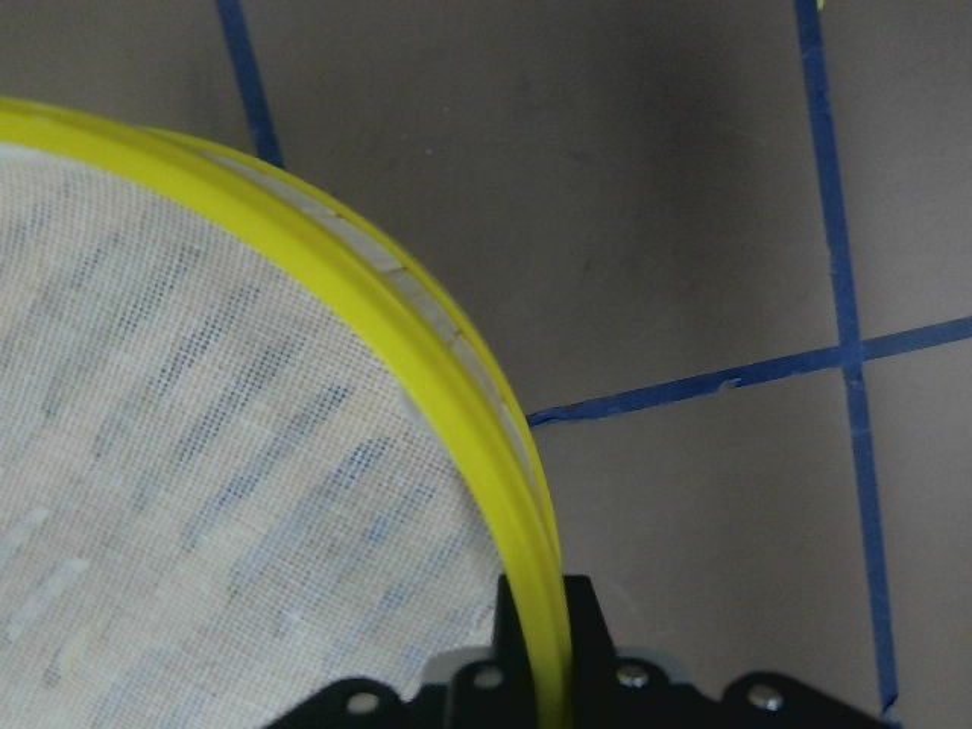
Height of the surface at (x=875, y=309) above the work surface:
0.0 cm
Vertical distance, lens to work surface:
31.9 cm
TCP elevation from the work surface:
17.4 cm
